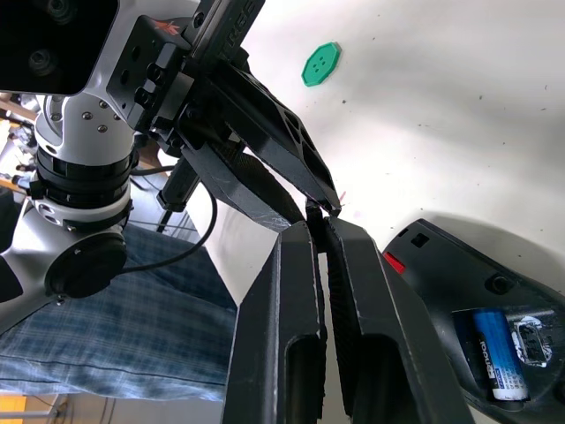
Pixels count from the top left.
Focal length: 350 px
- What margin of depth does point (x=438, y=213) have over the battery at pixel (x=498, y=355)? Answer in centimeters. Answer in JSON.
- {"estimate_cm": 6.1}
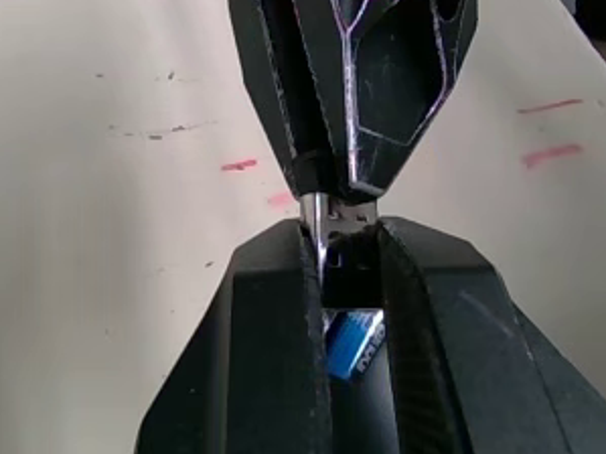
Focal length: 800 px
- What margin of depth does point (x=59, y=315) have over the receiver at pixel (x=315, y=221)? Answer in centimeters. Answer in JSON.
- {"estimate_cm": 13.1}
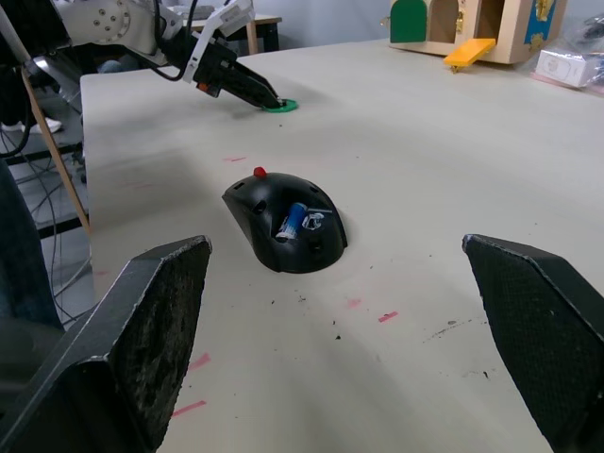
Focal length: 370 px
- What margin of depth does the white-and-blue battery at pixel (x=292, y=218) have over point (x=567, y=327)? Answer in centimeters. Answer in JSON.
- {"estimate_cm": 16.1}
